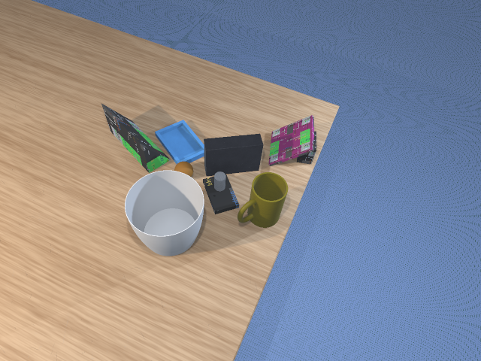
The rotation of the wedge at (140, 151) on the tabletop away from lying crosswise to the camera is 47 deg.
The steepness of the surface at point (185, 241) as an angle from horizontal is 83 deg.
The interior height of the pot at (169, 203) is 10.7 centimetres.
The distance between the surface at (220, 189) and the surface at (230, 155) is 7.2 centimetres.
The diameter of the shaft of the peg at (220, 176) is 2.3 centimetres.
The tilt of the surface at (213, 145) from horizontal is 1 deg.
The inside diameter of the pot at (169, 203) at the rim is 12.9 centimetres.
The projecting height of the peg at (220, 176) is 3.7 centimetres.
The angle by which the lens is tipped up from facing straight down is 36 deg.
